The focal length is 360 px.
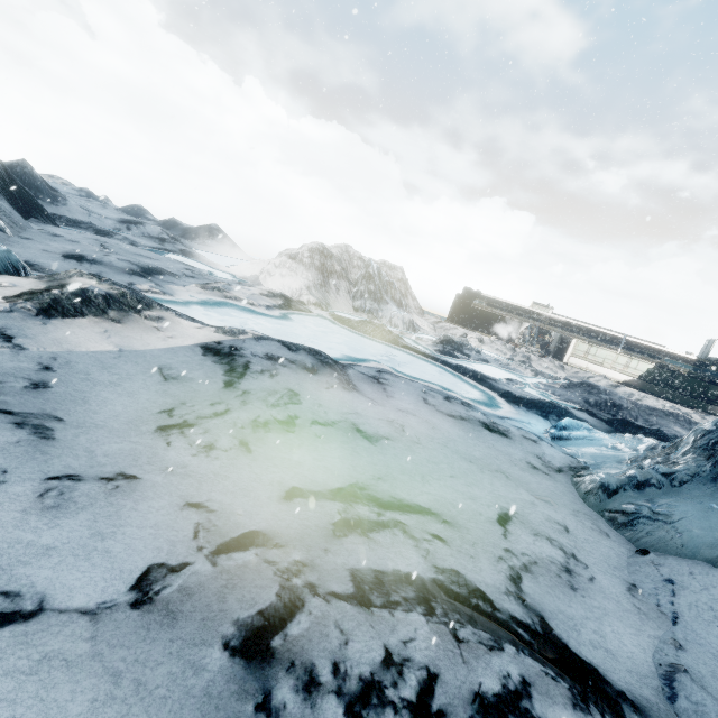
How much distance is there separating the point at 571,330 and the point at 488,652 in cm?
4832

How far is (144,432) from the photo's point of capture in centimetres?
629

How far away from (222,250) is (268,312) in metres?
35.6

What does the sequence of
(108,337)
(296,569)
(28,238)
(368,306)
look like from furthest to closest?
(368,306)
(28,238)
(108,337)
(296,569)

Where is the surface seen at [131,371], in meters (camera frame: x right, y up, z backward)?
(-5.32, -0.30, -8.41)

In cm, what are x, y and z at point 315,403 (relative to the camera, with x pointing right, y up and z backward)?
(-115, -118, -959)

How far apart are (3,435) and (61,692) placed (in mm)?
3867

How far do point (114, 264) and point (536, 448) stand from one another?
2109 cm

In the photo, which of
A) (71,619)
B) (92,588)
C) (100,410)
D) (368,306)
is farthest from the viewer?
(368,306)

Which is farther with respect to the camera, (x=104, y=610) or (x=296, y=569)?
(x=296, y=569)

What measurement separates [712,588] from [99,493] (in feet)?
32.4

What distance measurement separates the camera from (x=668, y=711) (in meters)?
4.12

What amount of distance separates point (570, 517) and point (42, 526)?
9.43 m

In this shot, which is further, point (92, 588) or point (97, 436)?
point (97, 436)

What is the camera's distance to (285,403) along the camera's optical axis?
29.1ft

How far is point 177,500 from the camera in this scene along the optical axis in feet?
16.2

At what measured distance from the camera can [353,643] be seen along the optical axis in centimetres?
346

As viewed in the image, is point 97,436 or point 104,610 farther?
point 97,436

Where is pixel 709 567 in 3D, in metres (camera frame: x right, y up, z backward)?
(6.58, -3.90, -6.73)

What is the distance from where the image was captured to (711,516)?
7547 mm

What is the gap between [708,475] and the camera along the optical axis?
334 inches

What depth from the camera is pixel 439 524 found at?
6105 mm

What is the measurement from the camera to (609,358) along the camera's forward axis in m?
36.3
